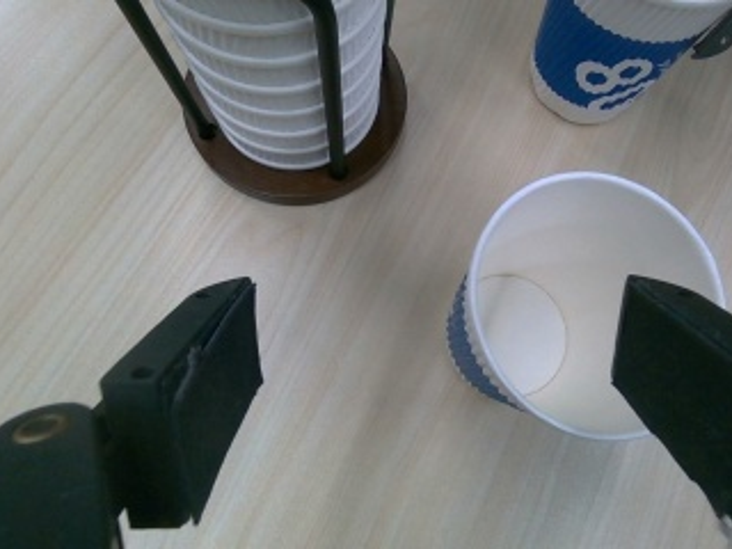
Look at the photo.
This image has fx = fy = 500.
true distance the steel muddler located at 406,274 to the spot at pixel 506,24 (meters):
not in this picture
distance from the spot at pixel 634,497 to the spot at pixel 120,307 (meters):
0.245
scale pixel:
not visible
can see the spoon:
false
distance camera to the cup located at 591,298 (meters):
0.209
